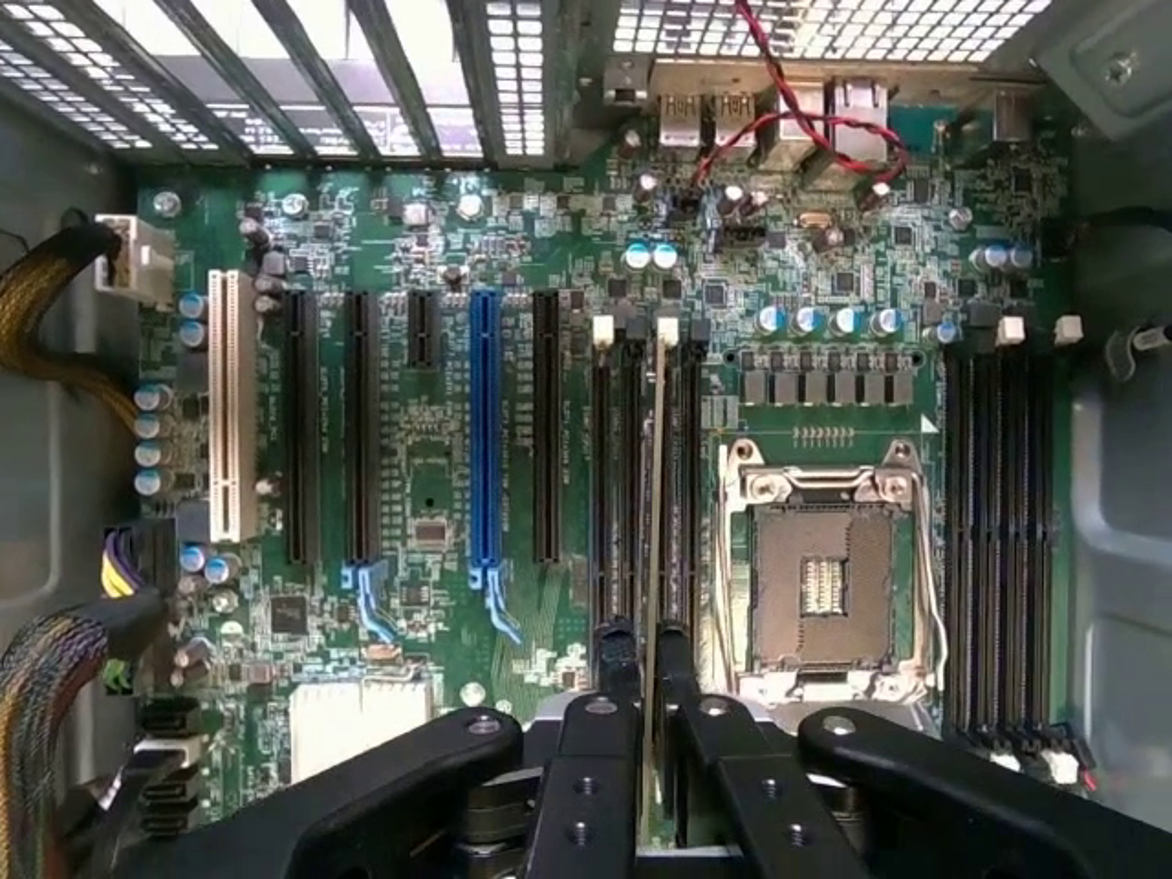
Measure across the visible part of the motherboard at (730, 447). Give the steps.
True size ≈ 32.0 cm
Opposite edges: (142, 498), (1062, 419)
Apparent size = sqrt((1062 - 142)^2 + (498 - 419)^2) = 923 px
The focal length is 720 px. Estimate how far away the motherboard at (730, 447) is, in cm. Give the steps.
Distance = focal length * true size / apparent size = 720 * 32.0 / 923 = 25.0 cm
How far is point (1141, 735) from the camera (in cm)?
22.7
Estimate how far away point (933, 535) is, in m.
0.254
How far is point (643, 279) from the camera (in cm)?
24.8
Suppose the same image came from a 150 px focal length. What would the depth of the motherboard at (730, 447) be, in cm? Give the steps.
Distance = focal length * true size / apparent size = 150 * 32.0 / 923 = 5.2 cm
